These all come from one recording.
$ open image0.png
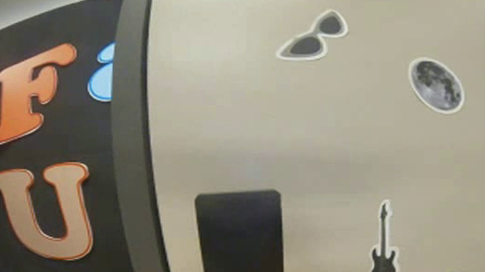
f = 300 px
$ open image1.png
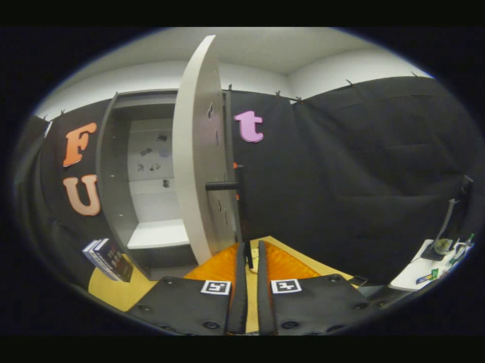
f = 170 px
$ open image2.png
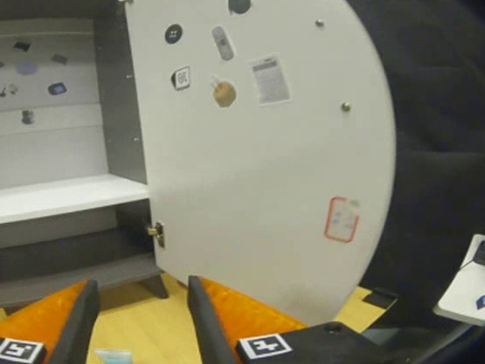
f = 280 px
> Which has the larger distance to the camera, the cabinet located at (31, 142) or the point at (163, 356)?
The cabinet located at (31, 142)
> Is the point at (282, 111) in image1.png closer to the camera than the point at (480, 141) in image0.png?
No
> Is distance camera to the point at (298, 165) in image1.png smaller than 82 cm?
No
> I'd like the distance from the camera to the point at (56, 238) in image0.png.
59.3 cm
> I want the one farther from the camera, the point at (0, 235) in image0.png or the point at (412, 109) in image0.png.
The point at (0, 235) in image0.png
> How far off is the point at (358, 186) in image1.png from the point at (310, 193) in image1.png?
38.8 cm
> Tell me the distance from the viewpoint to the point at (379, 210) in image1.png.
77.9 cm
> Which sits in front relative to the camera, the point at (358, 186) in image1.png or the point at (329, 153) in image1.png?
The point at (358, 186) in image1.png
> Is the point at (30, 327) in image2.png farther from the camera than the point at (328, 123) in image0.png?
No
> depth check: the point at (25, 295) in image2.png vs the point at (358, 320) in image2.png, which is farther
The point at (358, 320) in image2.png
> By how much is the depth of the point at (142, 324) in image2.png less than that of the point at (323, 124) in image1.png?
64.4 cm
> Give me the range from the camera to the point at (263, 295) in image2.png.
35.6 cm
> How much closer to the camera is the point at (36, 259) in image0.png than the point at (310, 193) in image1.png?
63.1 cm
